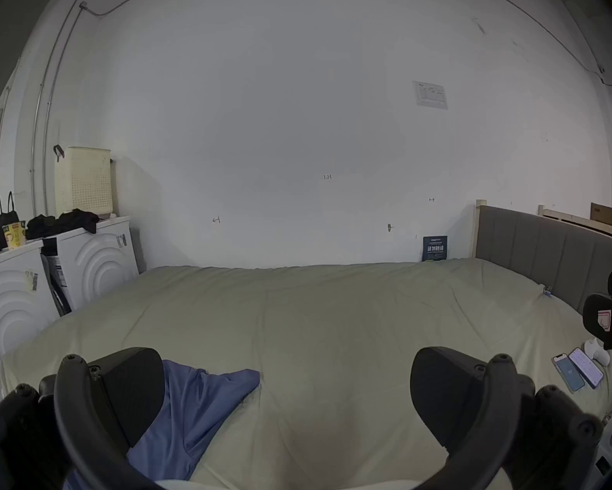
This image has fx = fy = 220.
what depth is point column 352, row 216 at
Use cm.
118.3

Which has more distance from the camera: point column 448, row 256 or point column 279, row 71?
point column 448, row 256

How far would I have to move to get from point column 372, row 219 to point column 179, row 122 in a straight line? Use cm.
129.3

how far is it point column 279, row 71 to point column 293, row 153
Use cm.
51.4

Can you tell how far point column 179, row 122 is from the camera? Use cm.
106.4

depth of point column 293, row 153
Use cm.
111.1

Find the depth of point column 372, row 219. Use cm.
118.4

